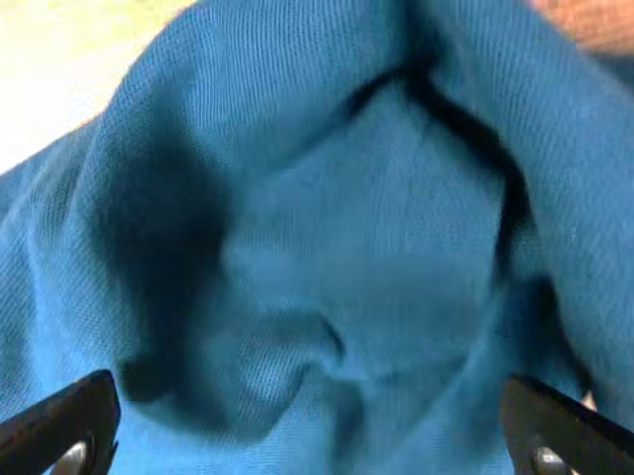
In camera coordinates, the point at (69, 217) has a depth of 9.7cm.
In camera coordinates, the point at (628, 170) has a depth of 7.1cm.
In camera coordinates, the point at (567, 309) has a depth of 8.3cm.
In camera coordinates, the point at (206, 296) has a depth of 11.2cm.
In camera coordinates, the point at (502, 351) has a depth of 10.2cm.
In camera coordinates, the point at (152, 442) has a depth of 10.9cm.
